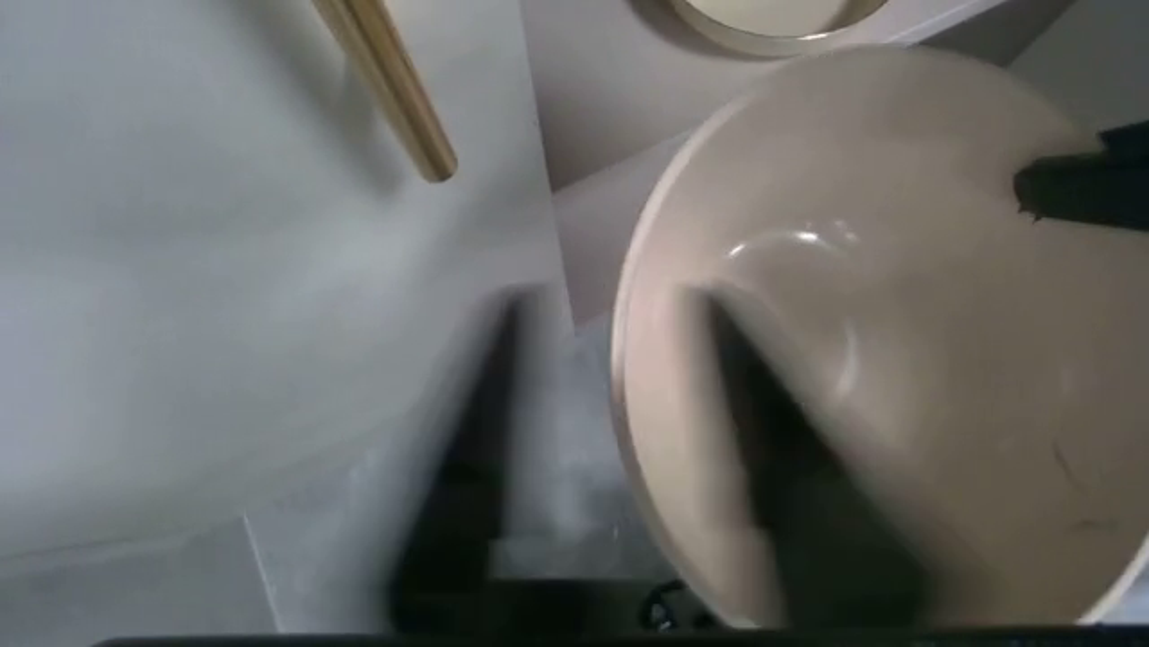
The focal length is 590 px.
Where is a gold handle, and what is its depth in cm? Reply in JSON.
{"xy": [388, 81], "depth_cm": 12.4}
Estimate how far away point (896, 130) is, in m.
0.126
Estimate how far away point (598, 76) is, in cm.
31.4
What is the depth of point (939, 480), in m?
0.142
